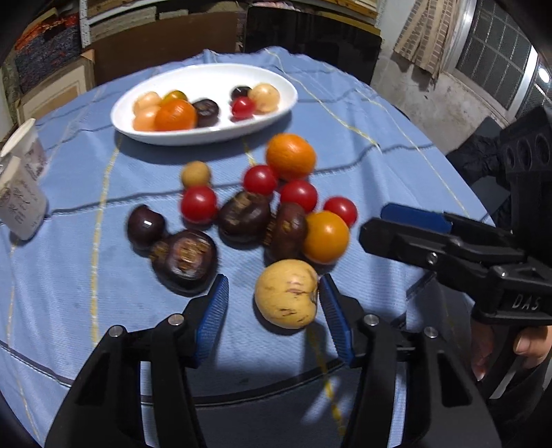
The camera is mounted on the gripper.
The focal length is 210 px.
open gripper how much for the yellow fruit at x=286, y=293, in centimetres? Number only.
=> 3.4
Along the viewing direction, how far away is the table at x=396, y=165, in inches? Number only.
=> 9.6
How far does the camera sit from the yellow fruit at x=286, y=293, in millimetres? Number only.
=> 102
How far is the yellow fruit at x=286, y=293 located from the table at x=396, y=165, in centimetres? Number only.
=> 24.2
